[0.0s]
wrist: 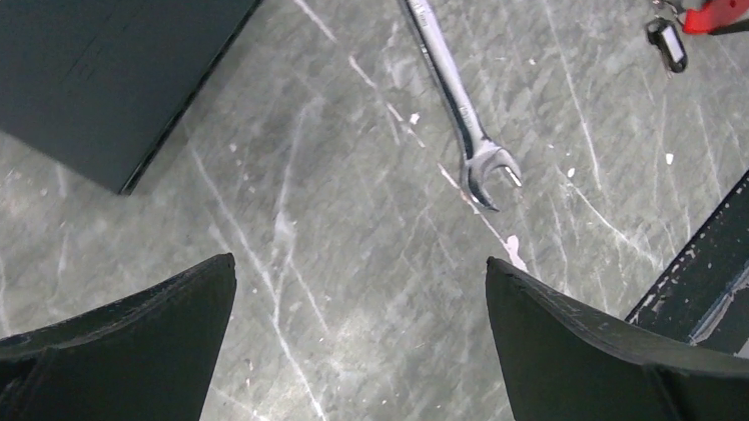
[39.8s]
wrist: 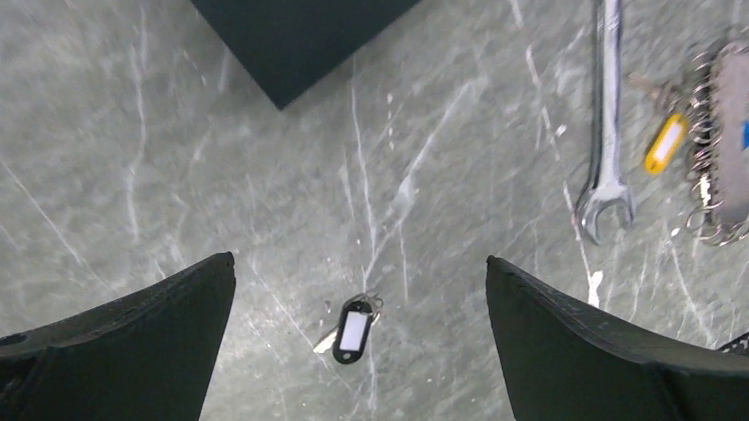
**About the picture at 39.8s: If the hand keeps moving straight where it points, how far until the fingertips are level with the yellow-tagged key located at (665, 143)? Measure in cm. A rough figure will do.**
About 17 cm

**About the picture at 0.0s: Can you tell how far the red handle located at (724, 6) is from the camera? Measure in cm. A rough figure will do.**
About 37 cm

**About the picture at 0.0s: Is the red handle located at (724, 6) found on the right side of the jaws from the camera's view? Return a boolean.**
True

